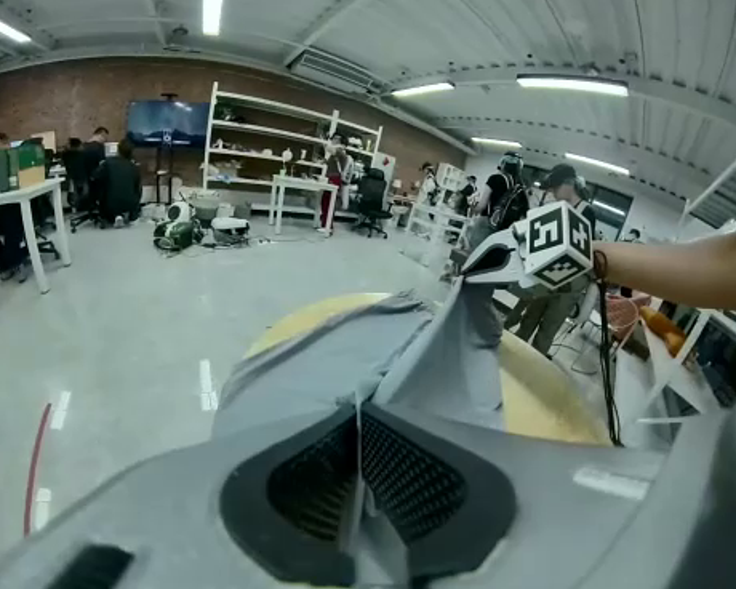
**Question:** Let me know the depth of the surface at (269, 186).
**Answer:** Around 388 cm.

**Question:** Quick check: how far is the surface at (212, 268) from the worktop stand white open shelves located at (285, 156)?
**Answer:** Just about 203 cm.

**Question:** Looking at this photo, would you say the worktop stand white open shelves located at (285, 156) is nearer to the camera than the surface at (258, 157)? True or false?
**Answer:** True.

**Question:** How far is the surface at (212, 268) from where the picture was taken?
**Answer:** About 188 cm.

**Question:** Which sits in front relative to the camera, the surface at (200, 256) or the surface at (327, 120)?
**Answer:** The surface at (200, 256) is closer to the camera.

